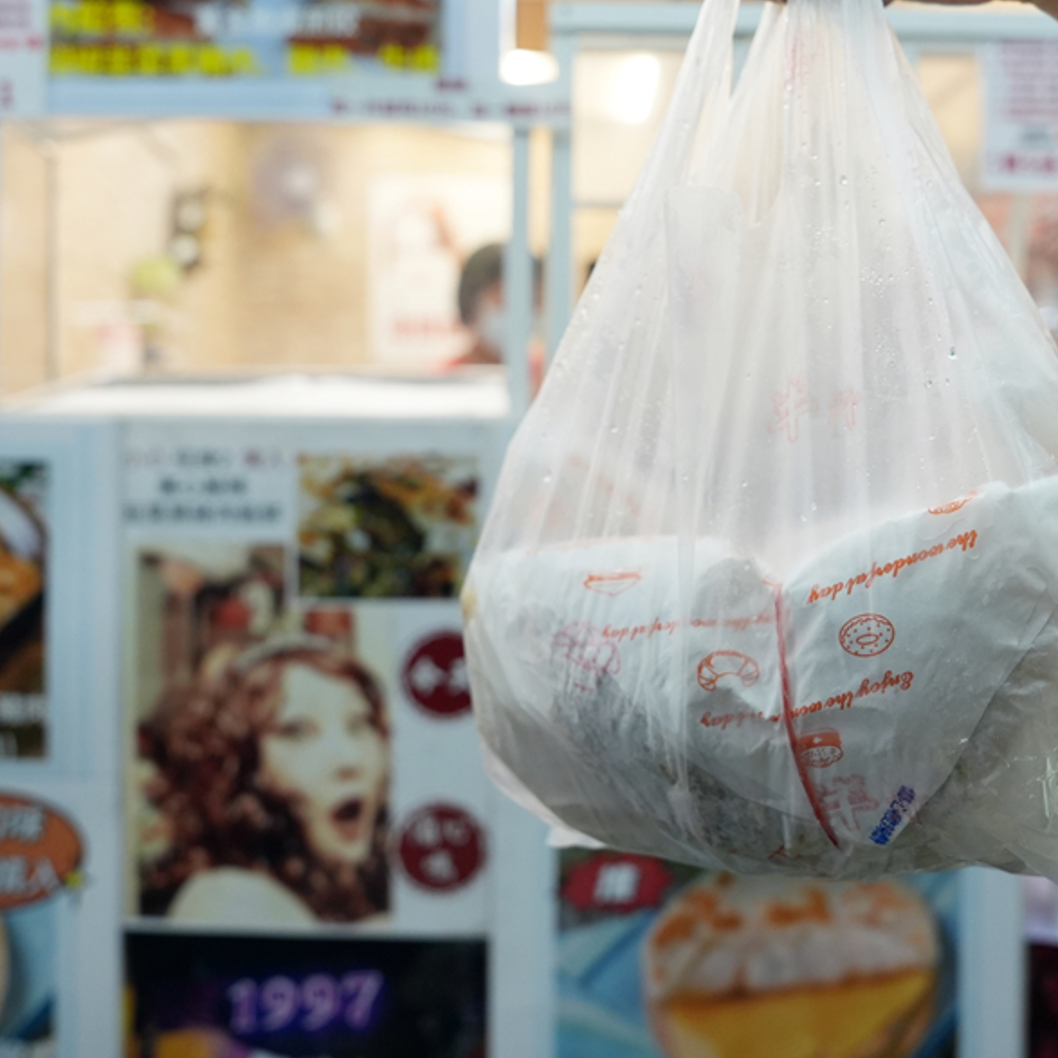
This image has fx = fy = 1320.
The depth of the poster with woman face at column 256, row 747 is 134 centimetres.
